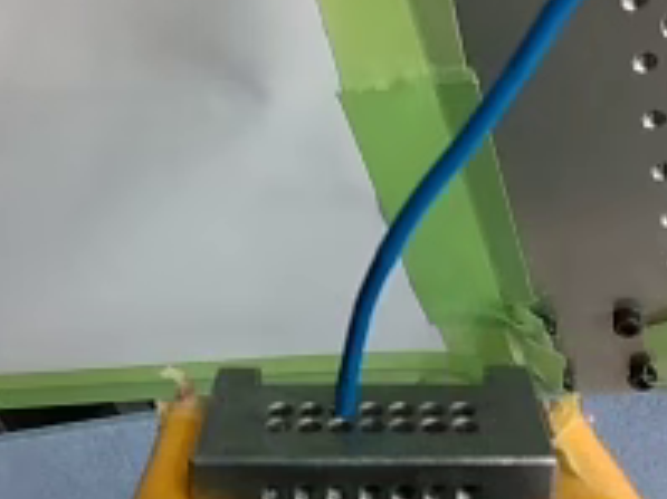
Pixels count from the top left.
Next: point [450, 303] or point [253, 21], which is closer to the camera?

Point [253, 21] is the nearer one.

Let me know the depth of point [142, 82].

Roughly 339 mm.

Depth estimate for point [199, 360], please.

About 445 mm from the camera.

What is the distance between the camera and point [594, 383]?

Roughly 390 mm.

Straight-line distance, point [594, 383] to point [142, 82]?

Looks like 204 mm.

Looking at this photo, what's the depth of point [574, 343]?

It's roughly 378 mm from the lens.

From the viewpoint of this shot, is point [665, 346] under 160 mm away?

no

